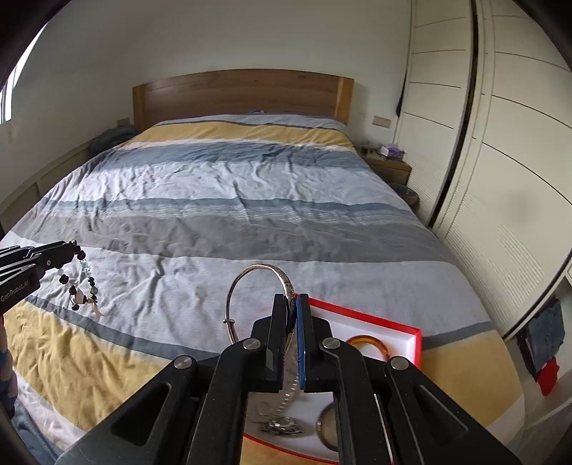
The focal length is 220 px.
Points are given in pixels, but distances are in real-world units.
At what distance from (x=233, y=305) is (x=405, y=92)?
6.762ft

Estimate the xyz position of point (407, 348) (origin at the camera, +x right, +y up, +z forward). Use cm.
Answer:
(17.7, -16.0, 27.5)

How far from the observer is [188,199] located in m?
0.587

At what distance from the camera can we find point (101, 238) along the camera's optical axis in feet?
1.317

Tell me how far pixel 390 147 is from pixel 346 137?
1.678 feet

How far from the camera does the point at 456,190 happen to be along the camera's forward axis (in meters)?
1.037

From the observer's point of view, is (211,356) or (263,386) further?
(211,356)

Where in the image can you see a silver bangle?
[257,286]

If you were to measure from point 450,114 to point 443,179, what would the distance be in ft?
1.475

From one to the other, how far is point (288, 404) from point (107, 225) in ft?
1.979

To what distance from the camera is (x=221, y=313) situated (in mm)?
310

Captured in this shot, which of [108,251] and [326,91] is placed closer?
[108,251]

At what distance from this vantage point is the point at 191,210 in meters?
0.534

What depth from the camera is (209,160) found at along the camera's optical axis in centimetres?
85.4

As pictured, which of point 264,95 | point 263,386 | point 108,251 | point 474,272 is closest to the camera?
point 263,386

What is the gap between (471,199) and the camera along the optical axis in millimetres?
907

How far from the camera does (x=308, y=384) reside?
0.065m

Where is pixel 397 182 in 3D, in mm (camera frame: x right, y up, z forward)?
(837, 483, 1554)
